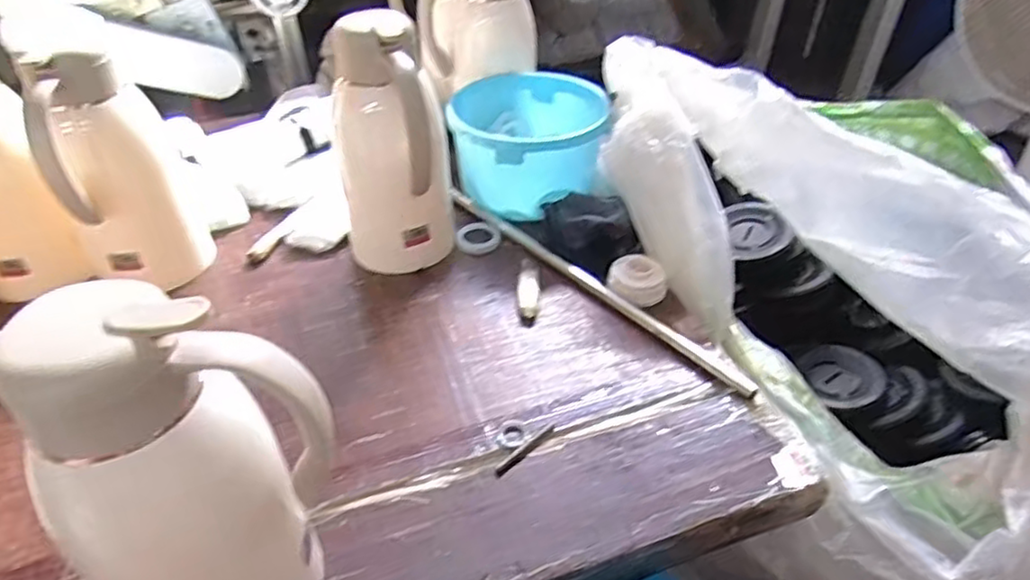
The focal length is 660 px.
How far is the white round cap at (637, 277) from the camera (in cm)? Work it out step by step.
Edges: (606, 281), (667, 281)
True size ≈ 6.9 cm
Size in pixels = 667 − 606 = 61 px
Distance from the camera = focal length × true size / size in pixels = 660 × 6.9 / 61 = 74.7 cm
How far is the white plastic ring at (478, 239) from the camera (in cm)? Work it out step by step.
Edges: (455, 238), (501, 238)
True size ≈ 5.9 cm
Size in pixels = 501 − 455 = 46 px
Distance from the camera = focal length × true size / size in pixels = 660 × 5.9 / 46 = 84.7 cm
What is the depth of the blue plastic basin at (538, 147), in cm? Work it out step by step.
Edges: (444, 116), (612, 116)
True size ≈ 23.0 cm
Size in pixels = 612 − 444 = 168 px
Distance from the camera = focal length × true size / size in pixels = 660 × 23.0 / 168 = 90.4 cm
